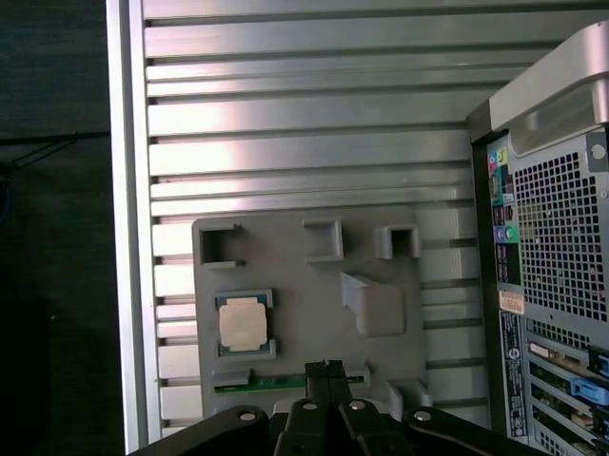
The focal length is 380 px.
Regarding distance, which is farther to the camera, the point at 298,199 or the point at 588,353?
the point at 298,199

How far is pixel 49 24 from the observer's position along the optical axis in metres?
1.24

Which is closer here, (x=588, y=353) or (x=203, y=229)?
(x=588, y=353)

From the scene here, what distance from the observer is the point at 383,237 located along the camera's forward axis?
34.0 centimetres

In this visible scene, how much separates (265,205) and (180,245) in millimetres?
93

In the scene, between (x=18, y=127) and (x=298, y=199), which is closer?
(x=298, y=199)

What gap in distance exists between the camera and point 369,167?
37.8cm

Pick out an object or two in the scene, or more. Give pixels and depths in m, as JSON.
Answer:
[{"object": "slatted table", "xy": [286, 114], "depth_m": 0.377}, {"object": "grey holder", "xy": [304, 286], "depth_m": 0.366}]

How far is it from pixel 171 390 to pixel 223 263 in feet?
0.48

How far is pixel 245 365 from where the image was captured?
0.36 meters

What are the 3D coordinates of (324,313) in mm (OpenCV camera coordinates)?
(21, 78, 365)

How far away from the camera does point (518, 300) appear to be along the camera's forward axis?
32.5 cm

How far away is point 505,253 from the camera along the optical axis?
34.1 centimetres

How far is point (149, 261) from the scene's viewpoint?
37.0 cm

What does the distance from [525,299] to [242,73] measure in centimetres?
33.5

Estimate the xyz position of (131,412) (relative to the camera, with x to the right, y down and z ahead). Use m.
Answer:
(-0.167, 0.177, 0.365)

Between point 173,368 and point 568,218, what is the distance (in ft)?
1.18

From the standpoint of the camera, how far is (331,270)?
36.7 centimetres
